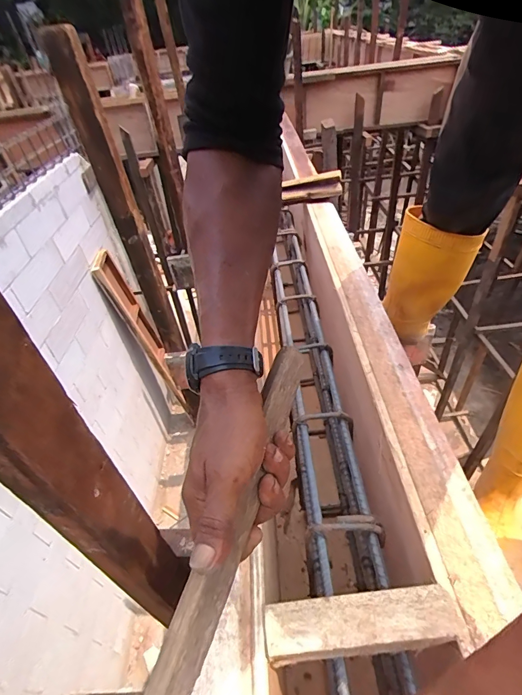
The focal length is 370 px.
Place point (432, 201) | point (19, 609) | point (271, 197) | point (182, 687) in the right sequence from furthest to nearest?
point (19, 609) > point (432, 201) > point (271, 197) > point (182, 687)

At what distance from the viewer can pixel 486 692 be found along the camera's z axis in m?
0.187

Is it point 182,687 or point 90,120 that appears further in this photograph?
point 90,120

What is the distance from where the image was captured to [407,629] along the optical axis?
28.9cm

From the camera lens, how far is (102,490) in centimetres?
40.8

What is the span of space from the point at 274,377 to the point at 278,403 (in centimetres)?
2.4

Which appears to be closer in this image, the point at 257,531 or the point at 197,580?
the point at 197,580

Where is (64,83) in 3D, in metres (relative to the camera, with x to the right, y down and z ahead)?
(-0.324, -0.435, 0.605)

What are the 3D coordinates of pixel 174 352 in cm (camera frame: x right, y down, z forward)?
(-23.8, 1.4, 101.4)

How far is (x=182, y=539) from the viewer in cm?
65.3

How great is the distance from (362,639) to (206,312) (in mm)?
284

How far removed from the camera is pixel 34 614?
1828 mm

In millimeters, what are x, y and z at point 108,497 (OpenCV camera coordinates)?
(-174, 172, 419)

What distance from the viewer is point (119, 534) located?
43.5cm

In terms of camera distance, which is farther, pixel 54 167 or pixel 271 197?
pixel 54 167

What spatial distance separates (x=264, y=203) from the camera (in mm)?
316

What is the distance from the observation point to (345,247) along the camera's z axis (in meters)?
0.765

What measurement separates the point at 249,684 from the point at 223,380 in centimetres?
24.1

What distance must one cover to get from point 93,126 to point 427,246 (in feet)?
2.234

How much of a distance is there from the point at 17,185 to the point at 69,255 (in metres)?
0.545

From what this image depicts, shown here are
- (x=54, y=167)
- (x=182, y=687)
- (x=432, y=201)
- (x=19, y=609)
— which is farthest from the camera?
(x=54, y=167)

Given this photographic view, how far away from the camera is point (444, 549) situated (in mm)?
344

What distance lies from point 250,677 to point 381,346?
0.410 m
